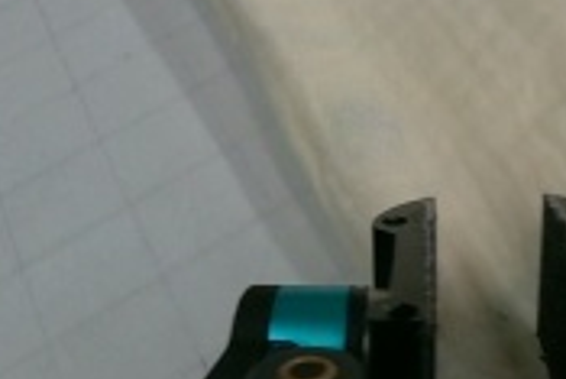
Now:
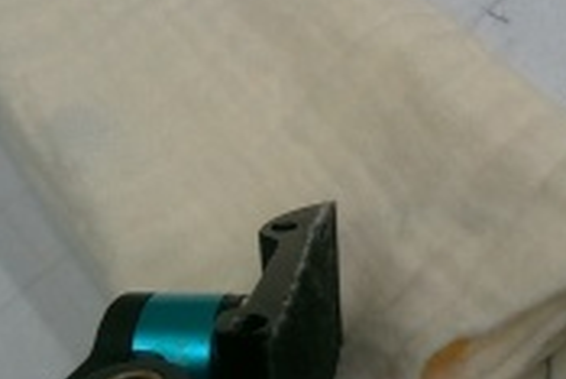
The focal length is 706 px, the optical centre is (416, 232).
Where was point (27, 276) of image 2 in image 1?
[254, 209]
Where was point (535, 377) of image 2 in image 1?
out of view
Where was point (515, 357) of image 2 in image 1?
out of view
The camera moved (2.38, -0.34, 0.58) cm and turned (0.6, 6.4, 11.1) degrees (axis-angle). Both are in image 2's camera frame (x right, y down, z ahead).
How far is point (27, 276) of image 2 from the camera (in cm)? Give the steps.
Match in image 1: (254, 209)
Lens distortion: small
Without the rotation = (254, 209) rotated by (-0.6, -6.4, -11.1) degrees = (168, 256)
Parallax in x = 168 − 27 = 141 px
Pixels from centre = 168 − 416 = -248 px
Depth = (focal length × move right − pixels from centre × move ahead) / parallax = (706 × 2.38 − (-248) × 0.58) / 141 = (1680.28 − (-143.84)) / 141 = 1824.12 / 141 = 12.9 cm
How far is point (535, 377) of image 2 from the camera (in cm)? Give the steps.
Match in image 1: out of view, so can't triangulate
Depth by eye ≈ 8.8 cm
